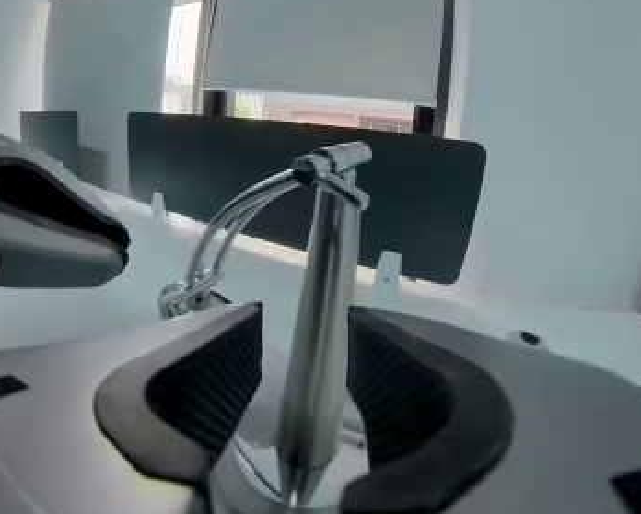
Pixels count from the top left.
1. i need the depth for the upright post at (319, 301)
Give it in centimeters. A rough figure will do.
About 13 centimeters
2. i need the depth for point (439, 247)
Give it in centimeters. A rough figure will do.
About 44 centimeters
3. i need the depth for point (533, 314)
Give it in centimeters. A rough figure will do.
About 43 centimeters
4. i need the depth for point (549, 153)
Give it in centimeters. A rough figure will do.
About 40 centimeters
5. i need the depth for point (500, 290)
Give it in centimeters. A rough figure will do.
About 51 centimeters
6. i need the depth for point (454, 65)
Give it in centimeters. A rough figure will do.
About 51 centimeters
